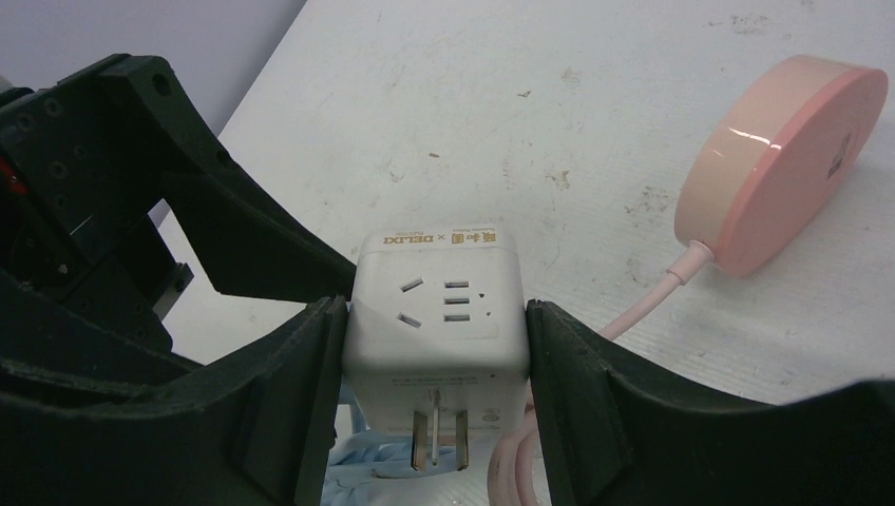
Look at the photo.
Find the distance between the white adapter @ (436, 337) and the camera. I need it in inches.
Roughly 5.2 inches
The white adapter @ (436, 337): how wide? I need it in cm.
Roughly 5.3 centimetres
